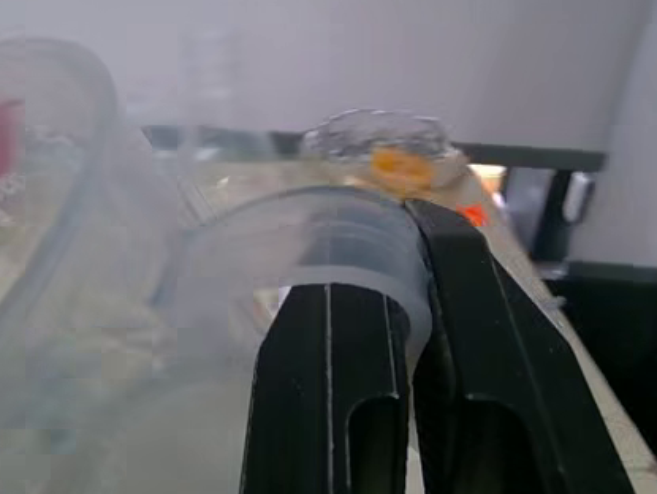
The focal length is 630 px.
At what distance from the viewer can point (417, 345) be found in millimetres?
71

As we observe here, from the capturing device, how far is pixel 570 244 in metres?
0.90

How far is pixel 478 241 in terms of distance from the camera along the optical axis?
0.08m

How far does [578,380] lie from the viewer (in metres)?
0.06

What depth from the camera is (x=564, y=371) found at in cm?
6.4

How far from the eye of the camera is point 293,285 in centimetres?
7.0

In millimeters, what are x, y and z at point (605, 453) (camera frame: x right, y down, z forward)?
(26, 20, 61)

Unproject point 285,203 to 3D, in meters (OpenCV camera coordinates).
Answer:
(-0.006, -0.006, 0.085)

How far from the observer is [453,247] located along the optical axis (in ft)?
0.26

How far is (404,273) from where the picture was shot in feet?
0.24

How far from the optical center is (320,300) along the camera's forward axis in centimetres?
6.8

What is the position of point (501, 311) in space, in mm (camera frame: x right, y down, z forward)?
(19, 7, 69)
